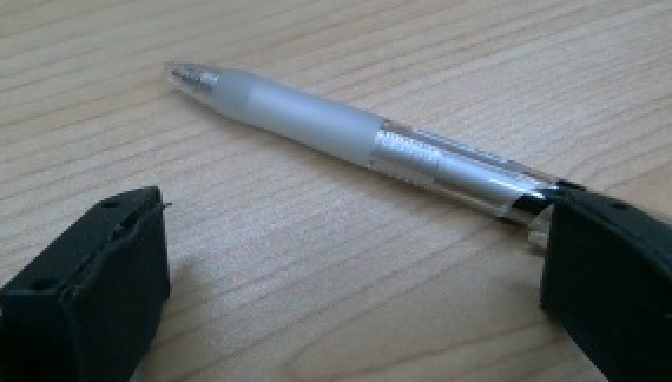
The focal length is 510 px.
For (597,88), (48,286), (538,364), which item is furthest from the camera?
(597,88)

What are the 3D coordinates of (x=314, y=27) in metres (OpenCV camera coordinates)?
(-0.006, -0.045, 0.140)

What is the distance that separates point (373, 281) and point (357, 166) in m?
0.028

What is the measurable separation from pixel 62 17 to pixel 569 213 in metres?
0.136

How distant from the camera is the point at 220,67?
5.20 inches

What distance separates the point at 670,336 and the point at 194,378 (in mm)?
77

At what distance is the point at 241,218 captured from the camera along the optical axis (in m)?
0.112

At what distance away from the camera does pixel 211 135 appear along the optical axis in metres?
0.121

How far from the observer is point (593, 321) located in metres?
0.080

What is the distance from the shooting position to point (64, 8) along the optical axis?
0.139 metres

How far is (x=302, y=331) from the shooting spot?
3.99 inches

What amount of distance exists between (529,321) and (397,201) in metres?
0.036

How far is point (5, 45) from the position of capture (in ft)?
0.432

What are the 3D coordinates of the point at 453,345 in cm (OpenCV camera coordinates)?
(2.3, 3.0, 10.2)

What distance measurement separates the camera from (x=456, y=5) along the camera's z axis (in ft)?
0.480

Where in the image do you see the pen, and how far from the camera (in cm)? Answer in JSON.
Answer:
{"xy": [336, 130], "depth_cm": 11.5}

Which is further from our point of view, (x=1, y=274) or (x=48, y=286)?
(x=1, y=274)

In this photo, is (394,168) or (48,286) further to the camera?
(394,168)
